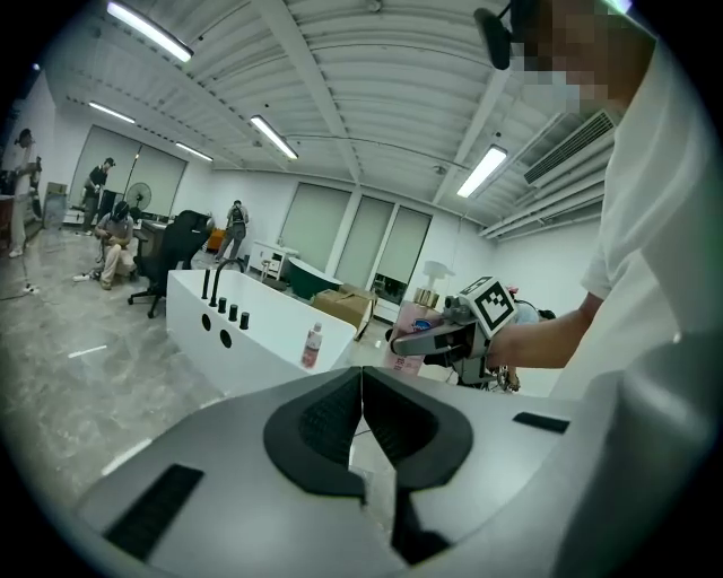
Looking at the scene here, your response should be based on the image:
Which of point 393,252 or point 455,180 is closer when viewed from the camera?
point 455,180

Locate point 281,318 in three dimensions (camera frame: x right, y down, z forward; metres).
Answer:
(-0.509, 0.199, 1.033)

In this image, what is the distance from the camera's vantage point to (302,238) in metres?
3.83

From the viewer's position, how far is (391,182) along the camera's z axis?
10.331ft

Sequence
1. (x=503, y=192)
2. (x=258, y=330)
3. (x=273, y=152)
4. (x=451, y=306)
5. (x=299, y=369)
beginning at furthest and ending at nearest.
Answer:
1. (x=273, y=152)
2. (x=503, y=192)
3. (x=258, y=330)
4. (x=299, y=369)
5. (x=451, y=306)

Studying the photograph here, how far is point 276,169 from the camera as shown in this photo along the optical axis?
362.7 centimetres

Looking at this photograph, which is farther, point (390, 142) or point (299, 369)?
point (390, 142)

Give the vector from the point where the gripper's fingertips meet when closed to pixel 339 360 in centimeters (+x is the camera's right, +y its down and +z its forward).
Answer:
(-12.9, 35.6, 80.4)

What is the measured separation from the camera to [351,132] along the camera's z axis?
200.5 centimetres

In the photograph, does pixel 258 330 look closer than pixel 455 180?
Yes

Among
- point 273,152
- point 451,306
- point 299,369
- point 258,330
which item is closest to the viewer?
point 451,306

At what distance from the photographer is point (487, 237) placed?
299.6 cm

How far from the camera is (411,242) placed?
341.2cm

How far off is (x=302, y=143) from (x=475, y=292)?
3.80 metres

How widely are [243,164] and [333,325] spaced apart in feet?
18.52

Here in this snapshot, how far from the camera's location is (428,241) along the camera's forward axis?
130.67 inches

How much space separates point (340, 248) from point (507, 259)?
3326mm

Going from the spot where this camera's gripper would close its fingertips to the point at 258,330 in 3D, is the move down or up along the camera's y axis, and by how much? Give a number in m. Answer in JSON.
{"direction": "down", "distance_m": 0.169}

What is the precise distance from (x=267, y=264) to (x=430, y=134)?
2645 mm

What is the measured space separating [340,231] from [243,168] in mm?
3712

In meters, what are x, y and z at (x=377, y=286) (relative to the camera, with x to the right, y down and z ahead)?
(0.362, -0.042, 3.634)

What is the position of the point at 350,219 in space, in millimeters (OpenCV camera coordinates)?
(-223, -1505, 3581)

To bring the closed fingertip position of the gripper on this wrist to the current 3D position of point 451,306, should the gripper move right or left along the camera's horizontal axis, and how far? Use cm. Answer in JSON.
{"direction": "right", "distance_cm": 14.5}

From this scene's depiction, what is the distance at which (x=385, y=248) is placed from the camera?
3.52 m

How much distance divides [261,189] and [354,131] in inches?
128.15

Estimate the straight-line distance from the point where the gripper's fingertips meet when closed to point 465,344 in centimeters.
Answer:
19.0

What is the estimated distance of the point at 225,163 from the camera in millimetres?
3732
